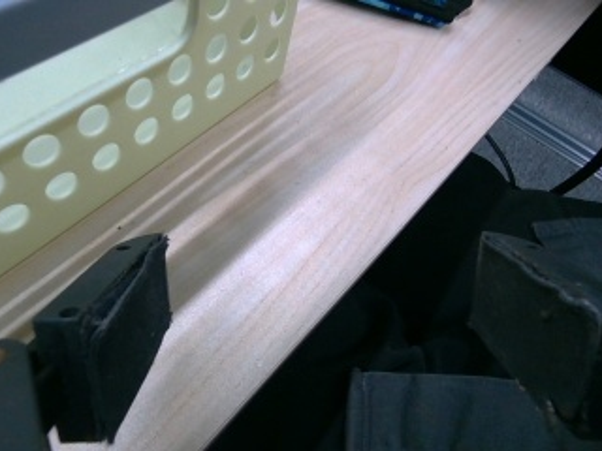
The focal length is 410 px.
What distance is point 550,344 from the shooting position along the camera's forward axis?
0.071 metres

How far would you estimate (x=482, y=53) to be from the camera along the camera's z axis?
216 millimetres

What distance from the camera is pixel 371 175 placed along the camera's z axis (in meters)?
0.162

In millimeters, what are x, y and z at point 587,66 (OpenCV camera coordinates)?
(790, -438, 1138)

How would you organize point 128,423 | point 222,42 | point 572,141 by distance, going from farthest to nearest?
point 572,141
point 222,42
point 128,423

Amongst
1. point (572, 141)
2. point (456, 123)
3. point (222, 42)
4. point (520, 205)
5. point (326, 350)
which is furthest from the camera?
point (572, 141)

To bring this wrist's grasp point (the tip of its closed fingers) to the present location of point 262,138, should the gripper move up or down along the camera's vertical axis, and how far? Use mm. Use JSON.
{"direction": "up", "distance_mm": 42}

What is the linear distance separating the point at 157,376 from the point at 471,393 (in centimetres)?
16.1

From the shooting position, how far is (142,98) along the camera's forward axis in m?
0.115

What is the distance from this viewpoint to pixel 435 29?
220 mm

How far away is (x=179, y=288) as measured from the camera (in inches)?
4.96

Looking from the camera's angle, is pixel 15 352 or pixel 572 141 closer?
pixel 15 352

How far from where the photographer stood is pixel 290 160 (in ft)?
0.522

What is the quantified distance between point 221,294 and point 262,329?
0.017 meters

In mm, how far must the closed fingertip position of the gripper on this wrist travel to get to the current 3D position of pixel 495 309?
45

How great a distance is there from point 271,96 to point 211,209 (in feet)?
0.205

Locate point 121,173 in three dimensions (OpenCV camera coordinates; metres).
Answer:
(-0.058, -0.017, 0.131)

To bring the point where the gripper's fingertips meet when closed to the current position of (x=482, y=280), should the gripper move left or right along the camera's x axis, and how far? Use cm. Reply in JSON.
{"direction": "right", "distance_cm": 3.4}

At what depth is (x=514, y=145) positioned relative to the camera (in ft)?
3.771

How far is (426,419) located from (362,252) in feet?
0.358

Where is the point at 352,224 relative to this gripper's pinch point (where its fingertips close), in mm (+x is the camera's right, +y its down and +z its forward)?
(12, -8, 35)

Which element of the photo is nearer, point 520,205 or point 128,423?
point 128,423

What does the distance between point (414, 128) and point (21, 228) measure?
0.151 meters

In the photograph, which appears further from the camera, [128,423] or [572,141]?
[572,141]

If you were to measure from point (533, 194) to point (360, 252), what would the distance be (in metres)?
0.225

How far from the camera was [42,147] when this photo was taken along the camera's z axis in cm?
9.8

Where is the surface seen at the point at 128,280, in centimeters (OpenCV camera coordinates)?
(-3.2, 1.0, 7.6)
